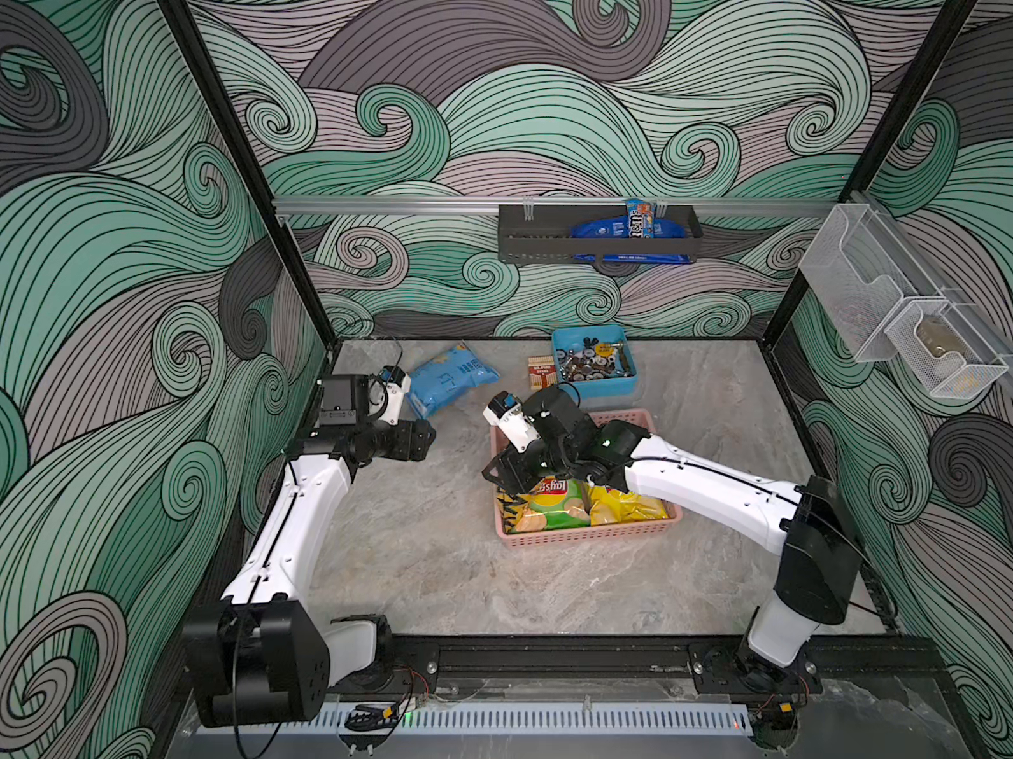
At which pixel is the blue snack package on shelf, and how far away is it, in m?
(639, 222), 0.915 m
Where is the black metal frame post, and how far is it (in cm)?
(277, 235), 100.3 cm
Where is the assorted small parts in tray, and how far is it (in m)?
(595, 361), 1.174 m
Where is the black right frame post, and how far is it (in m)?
(787, 296), 1.161 m
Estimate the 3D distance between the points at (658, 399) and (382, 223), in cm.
75.3
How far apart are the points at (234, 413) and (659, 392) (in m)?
0.912
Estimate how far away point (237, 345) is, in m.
0.890
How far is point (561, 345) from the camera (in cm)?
120.8
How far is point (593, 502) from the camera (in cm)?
87.3
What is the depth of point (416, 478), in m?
0.977
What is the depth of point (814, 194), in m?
0.970
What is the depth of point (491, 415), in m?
0.710
